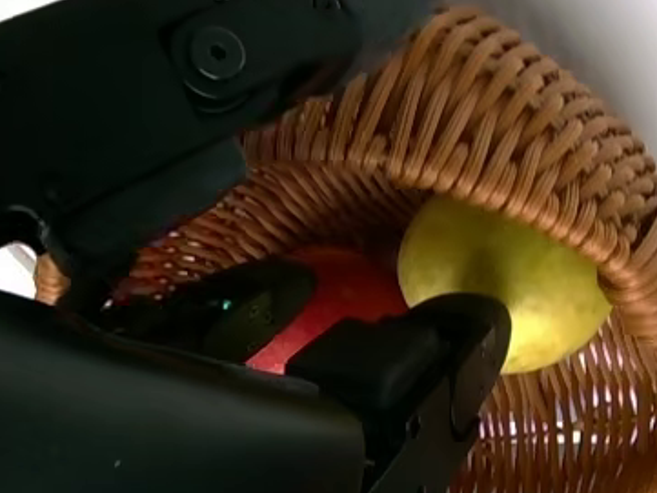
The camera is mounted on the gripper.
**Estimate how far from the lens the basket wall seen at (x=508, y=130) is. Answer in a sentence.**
It's 0.137 metres away.

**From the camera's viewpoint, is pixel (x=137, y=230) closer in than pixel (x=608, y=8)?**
Yes.

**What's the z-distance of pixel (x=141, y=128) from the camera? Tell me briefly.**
Maybe 0.076 metres.

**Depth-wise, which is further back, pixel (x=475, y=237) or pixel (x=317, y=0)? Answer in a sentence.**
It would be pixel (x=475, y=237).

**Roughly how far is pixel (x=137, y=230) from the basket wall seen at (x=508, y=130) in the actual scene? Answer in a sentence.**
That's roughly 0.084 metres.

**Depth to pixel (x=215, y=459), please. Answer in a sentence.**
It's about 0.070 metres away.

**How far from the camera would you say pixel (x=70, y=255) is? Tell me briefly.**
Depth: 0.075 metres.

